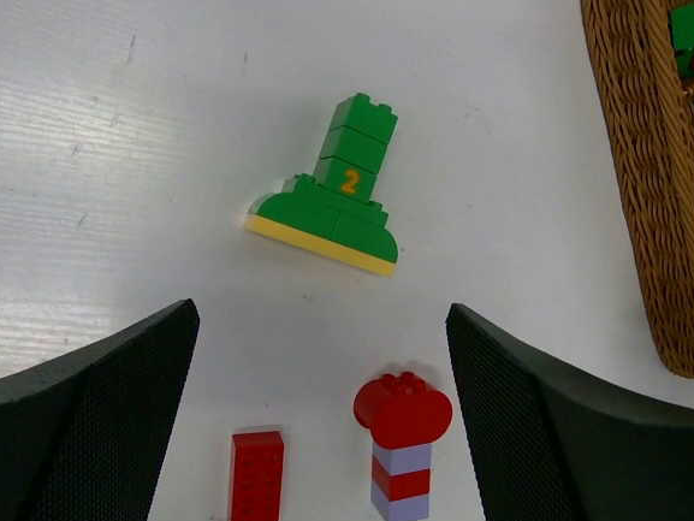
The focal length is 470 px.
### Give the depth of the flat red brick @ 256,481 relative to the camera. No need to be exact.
Approximately 0.30 m.

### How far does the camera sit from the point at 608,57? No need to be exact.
Approximately 0.36 m.

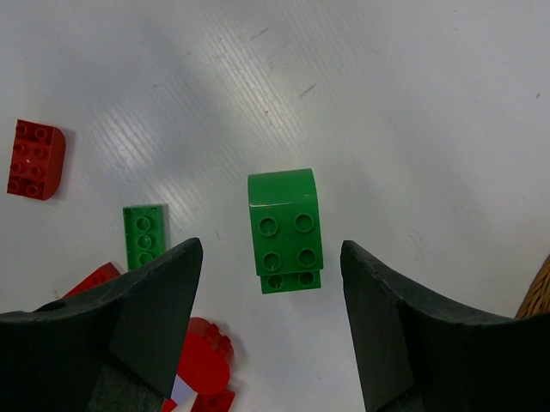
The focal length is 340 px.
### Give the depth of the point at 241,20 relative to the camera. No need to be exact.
Approximately 0.29 m.

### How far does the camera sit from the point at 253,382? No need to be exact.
Approximately 0.32 m.

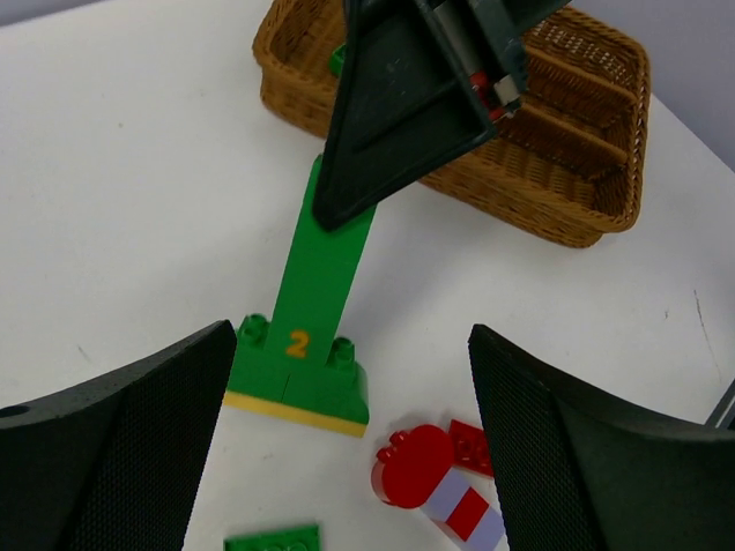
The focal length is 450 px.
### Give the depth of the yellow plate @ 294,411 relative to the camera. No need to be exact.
Approximately 0.22 m.

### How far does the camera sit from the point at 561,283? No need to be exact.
Approximately 0.45 m.

